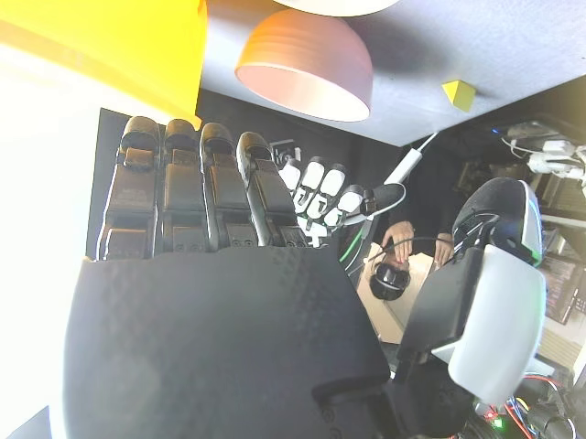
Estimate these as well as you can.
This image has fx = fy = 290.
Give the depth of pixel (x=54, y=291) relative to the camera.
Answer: From where the picture was taken, pixel (x=54, y=291) is about 56.7 centimeters away.
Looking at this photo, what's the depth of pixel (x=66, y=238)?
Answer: Along the camera's viewing axis, pixel (x=66, y=238) is 55.6 centimeters out.
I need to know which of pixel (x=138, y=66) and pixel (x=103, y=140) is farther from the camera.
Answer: Between pixel (x=138, y=66) and pixel (x=103, y=140), the one lying at greater depth is pixel (x=103, y=140).
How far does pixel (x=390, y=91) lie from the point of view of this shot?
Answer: The distance between the lens and pixel (x=390, y=91) is 43.4 centimeters.
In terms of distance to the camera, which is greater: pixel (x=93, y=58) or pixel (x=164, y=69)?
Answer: Depth comparison of pixel (x=93, y=58) and pixel (x=164, y=69): the farther is pixel (x=164, y=69).
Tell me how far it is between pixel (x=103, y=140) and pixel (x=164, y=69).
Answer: The Euclidean distance from pixel (x=103, y=140) to pixel (x=164, y=69) measures 48.7 centimeters.
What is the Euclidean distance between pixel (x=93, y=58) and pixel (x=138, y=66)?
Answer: The estimated distance from pixel (x=138, y=66) to pixel (x=93, y=58) is 3.5 centimeters.
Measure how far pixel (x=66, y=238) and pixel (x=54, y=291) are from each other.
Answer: The Euclidean distance from pixel (x=66, y=238) to pixel (x=54, y=291) measures 11.4 centimeters.
